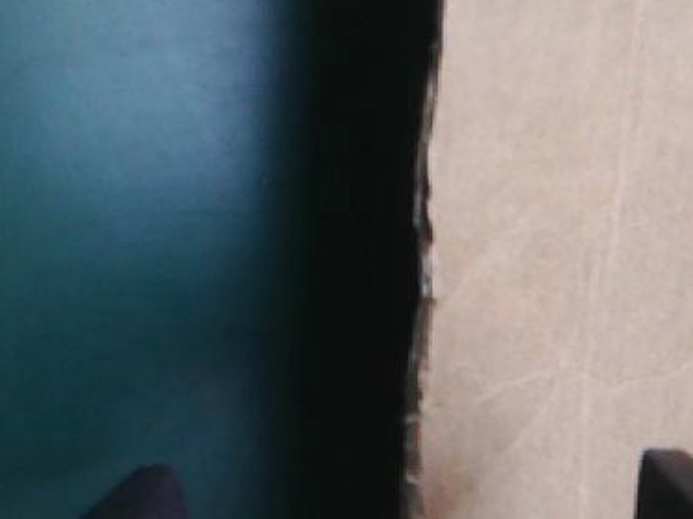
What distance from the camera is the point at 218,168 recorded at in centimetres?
14.0

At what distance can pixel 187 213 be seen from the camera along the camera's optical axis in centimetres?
14.0

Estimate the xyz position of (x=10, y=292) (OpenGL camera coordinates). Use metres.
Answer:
(-0.048, -0.005, -0.134)

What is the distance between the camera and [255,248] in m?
0.145

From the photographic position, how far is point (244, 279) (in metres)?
0.145

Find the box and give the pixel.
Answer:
[612, 220]

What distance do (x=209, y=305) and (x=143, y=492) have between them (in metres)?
0.043

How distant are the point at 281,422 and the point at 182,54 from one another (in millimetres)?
61

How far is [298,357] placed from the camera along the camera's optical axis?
15.2 centimetres

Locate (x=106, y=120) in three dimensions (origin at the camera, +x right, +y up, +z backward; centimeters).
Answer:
(-3.4, 2.0, -13.3)

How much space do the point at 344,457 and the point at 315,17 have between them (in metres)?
0.074

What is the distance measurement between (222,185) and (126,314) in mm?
24

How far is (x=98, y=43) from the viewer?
130 millimetres

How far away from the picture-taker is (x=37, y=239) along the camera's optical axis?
0.438 feet

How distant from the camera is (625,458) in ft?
0.577
